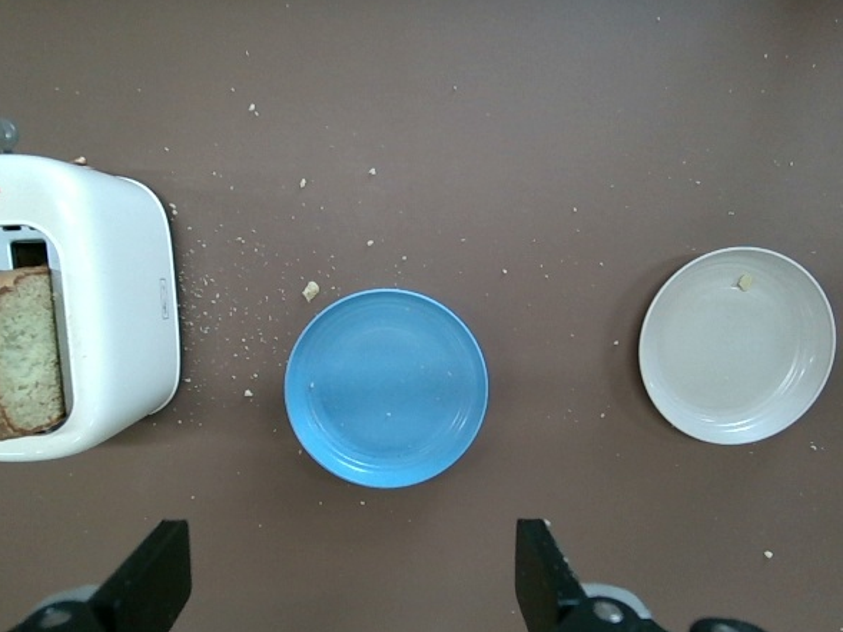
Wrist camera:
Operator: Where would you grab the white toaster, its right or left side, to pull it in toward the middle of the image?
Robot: right
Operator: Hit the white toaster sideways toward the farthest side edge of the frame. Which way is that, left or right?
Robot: right
